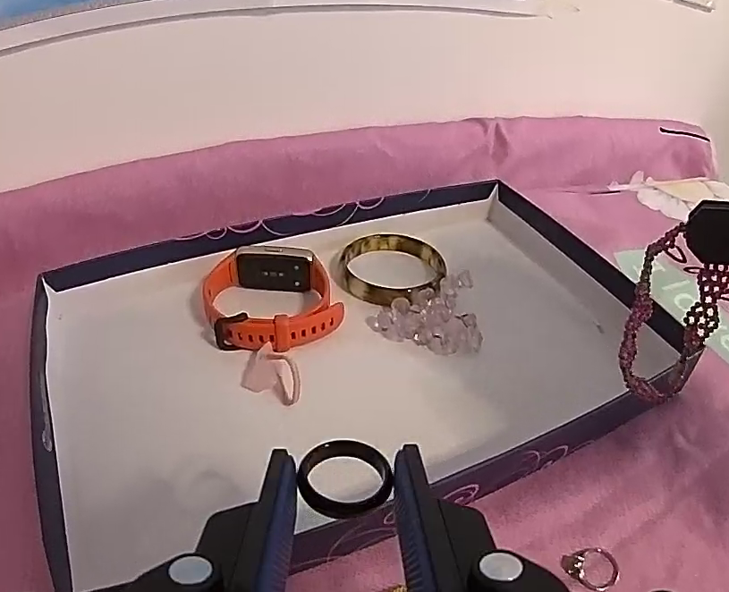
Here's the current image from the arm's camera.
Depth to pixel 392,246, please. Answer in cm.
34.3 cm
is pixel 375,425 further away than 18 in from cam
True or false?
false
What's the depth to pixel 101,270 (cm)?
27.6 cm
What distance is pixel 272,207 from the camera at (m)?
0.382 m
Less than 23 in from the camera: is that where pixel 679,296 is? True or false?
true
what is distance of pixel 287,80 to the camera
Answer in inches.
14.3 in
